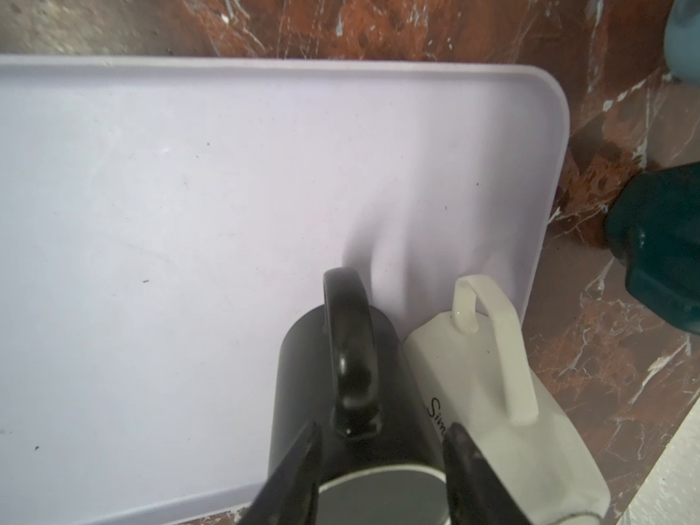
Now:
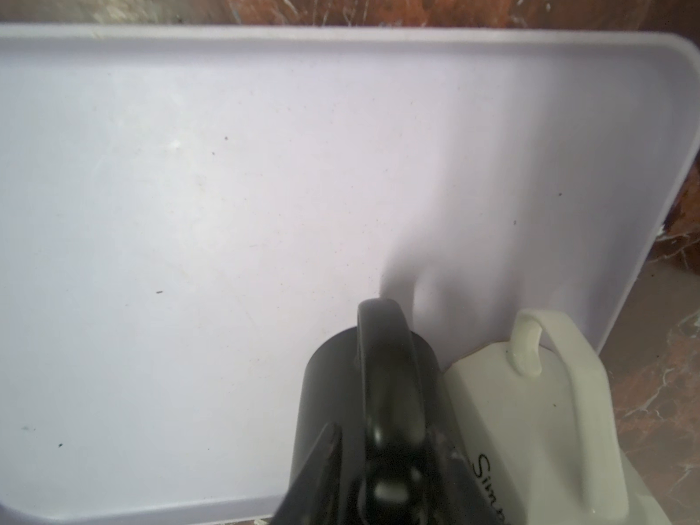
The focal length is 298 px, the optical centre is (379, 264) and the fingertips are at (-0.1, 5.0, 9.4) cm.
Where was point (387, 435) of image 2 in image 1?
[349, 362]
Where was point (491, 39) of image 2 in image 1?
[410, 69]
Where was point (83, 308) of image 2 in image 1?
[72, 301]
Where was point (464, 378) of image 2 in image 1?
[419, 343]
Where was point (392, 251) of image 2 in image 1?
[350, 235]
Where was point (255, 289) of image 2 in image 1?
[234, 274]
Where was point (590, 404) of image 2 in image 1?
[507, 339]
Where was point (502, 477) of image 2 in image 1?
[449, 411]
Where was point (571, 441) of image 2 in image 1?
[497, 373]
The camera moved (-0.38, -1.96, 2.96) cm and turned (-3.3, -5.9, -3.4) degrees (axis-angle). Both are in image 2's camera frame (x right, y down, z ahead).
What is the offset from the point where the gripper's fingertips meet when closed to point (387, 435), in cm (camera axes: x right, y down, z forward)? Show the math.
Match in image 1: (349, 362)
Lens distortion: small
With the camera's turn undone = (349, 362) rotated by (3.3, 5.9, 3.4) degrees = (375, 342)
Parallax in y = 342 − 435 = -93 px
Pixels from centre = 342 − 264 = 78 px
Depth = (focal length × move down − pixels from centre × move ahead) / parallax = (298 × (-1.96) − 78 × 2.96) / (-93) = (-584.08 − 230.88) / (-93) = -814.96 / (-93) = 8.8 cm
Right of the camera ≈ 0.3 cm
Down from the camera ≈ 4.7 cm
Offset = (right, down, depth) − fingertips = (0.3, 4.7, 8.8) − (-0.1, 5.0, 9.4) = (0.4, -0.3, -0.6) cm
Between the fingers? yes
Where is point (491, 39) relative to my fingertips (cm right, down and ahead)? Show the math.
Match in image 1: (410, 69)
Lens distortion: small
With the camera's turn undone = (410, 69) rotated by (3.3, 5.9, 3.4) degrees = (456, 43)
Parallax in x = 456 − 491 = -35 px
Pixels from centre = 456 − 379 = 77 px
Depth = (focal length × move right − pixels from centre × move ahead) / parallax = (298 × (-0.38) − 77 × 2.96) / (-35) = (-113.24 − 227.92) / (-35) = -341.16 / (-35) = 9.7 cm
Right of the camera ≈ 3.7 cm
Down from the camera ≈ -6.9 cm
Offset = (right, down, depth) − fingertips = (3.7, -6.9, 9.7) − (-0.1, 5.0, 9.4) = (3.8, -11.9, 0.3) cm
Between the fingers? no
